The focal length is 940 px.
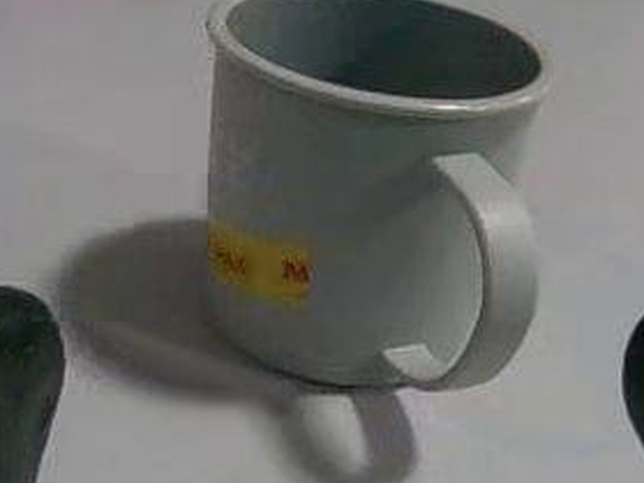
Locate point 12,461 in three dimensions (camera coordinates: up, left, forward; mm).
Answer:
(-21, 29, 87)

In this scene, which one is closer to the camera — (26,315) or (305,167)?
(26,315)

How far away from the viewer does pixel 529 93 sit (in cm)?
20.2

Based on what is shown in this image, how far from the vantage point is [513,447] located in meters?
0.22

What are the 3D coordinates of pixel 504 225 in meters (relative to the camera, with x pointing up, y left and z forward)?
(0.003, -0.035, 0.184)

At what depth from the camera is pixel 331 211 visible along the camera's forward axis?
203mm

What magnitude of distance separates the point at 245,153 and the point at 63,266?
79 millimetres

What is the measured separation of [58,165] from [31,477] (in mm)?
225

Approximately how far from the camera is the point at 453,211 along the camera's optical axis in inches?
8.08

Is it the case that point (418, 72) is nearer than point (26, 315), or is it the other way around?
point (26, 315)

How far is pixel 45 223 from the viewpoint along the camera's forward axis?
0.908 feet

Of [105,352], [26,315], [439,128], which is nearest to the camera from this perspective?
[26,315]

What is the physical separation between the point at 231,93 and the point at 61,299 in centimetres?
7.9

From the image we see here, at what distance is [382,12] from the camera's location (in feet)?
0.84

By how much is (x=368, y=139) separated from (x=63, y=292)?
103 millimetres

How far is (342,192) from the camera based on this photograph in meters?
0.20

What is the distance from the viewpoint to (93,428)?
208mm

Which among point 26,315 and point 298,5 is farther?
point 298,5

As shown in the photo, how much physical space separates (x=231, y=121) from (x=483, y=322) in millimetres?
73

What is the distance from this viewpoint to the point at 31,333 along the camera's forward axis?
3.59 inches

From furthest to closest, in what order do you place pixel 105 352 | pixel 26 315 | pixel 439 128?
pixel 105 352
pixel 439 128
pixel 26 315

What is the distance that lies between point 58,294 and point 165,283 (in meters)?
0.03

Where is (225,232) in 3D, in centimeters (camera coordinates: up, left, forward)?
(0.2, 2.4, 22.5)
